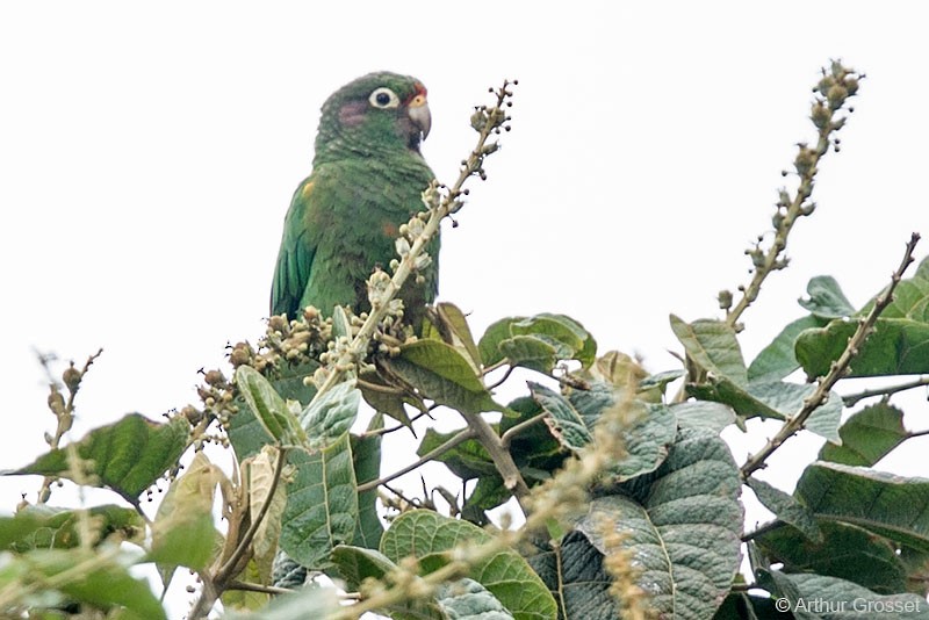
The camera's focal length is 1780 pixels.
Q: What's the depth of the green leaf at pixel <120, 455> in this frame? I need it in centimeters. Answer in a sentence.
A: The green leaf at pixel <120, 455> sits 101.3 centimeters from the camera.
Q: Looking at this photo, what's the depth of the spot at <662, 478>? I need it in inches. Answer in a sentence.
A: The spot at <662, 478> appears at a camera distance of 43.3 inches.
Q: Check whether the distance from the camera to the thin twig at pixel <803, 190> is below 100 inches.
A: Yes.
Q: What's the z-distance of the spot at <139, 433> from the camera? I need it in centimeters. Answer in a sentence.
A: The z-distance from the camera to the spot at <139, 433> is 101.0 centimeters.
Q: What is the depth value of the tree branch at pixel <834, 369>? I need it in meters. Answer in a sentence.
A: Along the camera's viewing axis, the tree branch at pixel <834, 369> is 1.094 meters out.
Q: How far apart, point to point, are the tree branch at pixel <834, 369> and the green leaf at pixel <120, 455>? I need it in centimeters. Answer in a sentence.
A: The tree branch at pixel <834, 369> and the green leaf at pixel <120, 455> sit about 43.3 centimeters from each other.
